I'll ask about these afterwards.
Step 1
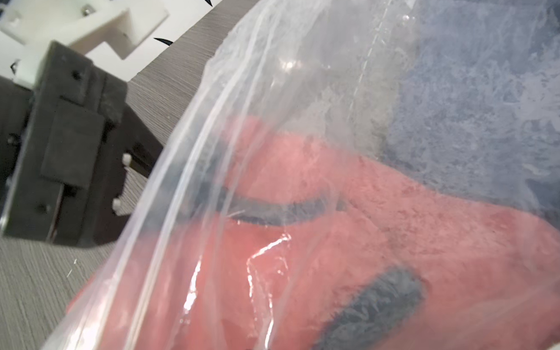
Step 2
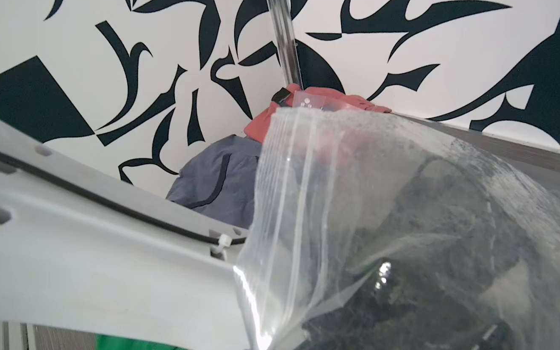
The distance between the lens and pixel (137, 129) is 57 cm.
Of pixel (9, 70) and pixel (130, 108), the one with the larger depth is pixel (130, 108).
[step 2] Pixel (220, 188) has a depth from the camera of 52 cm.
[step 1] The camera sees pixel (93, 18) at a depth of 14 cm.
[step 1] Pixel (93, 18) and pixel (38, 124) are 6 cm apart.
